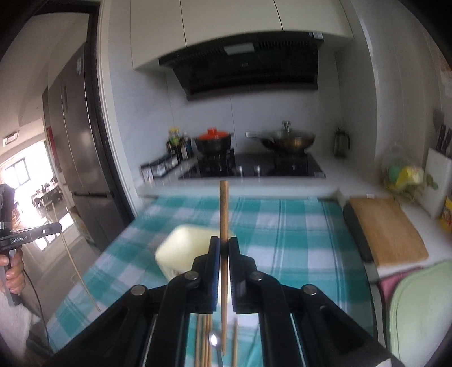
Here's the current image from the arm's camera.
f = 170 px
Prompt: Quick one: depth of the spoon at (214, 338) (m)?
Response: 0.258 metres

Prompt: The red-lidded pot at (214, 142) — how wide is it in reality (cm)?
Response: 20.8 centimetres

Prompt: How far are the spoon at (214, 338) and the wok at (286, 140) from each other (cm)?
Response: 81.5 centimetres

